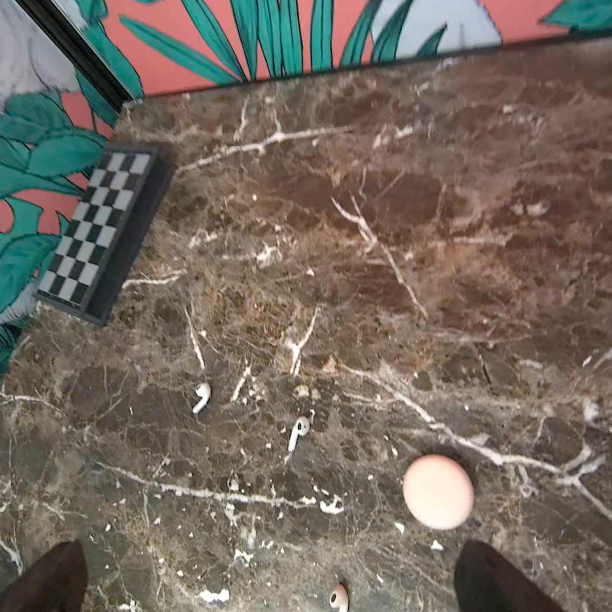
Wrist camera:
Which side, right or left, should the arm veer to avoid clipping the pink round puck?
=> left
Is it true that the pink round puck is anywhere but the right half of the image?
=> no
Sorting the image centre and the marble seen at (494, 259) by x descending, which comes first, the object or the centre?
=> the object
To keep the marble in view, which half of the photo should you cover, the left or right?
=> left
